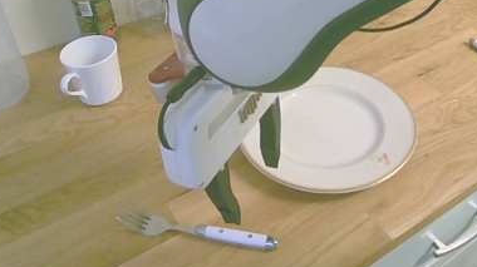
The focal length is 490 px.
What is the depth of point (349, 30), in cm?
27.2
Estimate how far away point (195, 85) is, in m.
0.422
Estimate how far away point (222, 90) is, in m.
0.436
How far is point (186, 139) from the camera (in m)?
0.402
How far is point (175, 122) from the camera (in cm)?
40.4
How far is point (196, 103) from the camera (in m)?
0.413
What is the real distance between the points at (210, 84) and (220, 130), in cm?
4.4
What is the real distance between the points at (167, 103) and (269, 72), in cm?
13.8
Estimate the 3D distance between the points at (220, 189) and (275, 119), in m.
0.107
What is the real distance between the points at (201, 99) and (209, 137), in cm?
3.6
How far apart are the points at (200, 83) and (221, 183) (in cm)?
11.1
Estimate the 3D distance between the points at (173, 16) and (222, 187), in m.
0.176
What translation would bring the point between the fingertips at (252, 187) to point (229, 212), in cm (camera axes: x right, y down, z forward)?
-2.3, 1.6, -4.2
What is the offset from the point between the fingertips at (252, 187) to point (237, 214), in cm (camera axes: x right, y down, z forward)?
-1.3, 1.7, -4.6
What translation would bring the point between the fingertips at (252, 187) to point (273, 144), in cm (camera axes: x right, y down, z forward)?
2.3, -4.7, 0.8
